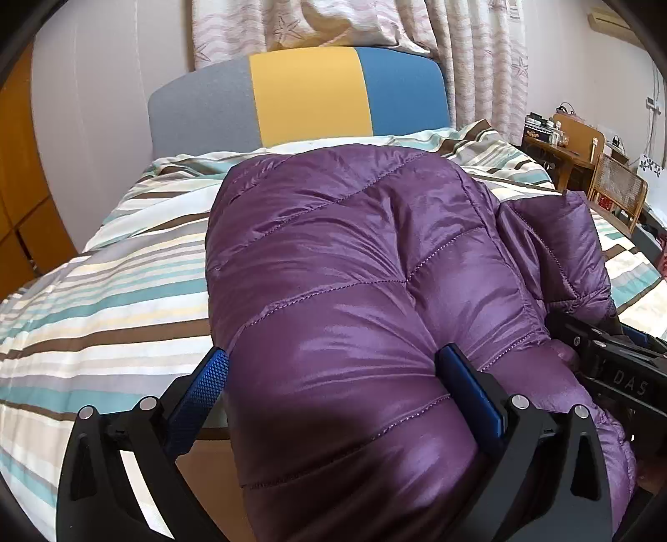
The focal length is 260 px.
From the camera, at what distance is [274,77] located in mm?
621

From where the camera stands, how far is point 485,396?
68mm

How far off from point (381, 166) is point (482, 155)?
2.541ft

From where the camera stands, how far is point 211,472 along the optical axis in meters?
0.10

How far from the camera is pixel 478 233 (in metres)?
0.13

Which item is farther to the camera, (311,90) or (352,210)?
(311,90)

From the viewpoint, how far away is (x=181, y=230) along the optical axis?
295 mm

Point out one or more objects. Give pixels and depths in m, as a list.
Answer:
- headboard (309,96): 0.673 m
- purple puffer jacket (354,259): 0.117 m

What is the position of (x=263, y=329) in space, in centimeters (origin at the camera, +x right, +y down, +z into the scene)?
(-2.8, 2.0, 9.7)

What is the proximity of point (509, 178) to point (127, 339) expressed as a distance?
0.87m

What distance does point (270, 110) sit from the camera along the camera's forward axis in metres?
0.67

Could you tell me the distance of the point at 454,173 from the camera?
148 mm

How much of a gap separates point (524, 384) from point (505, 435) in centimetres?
5.3

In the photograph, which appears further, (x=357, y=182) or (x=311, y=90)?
(x=311, y=90)

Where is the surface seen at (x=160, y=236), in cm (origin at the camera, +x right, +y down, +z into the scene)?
(-23.9, -5.8, 29.3)

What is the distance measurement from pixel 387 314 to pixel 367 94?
0.89m

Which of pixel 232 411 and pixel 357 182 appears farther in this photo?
pixel 357 182

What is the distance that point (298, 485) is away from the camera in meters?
0.06
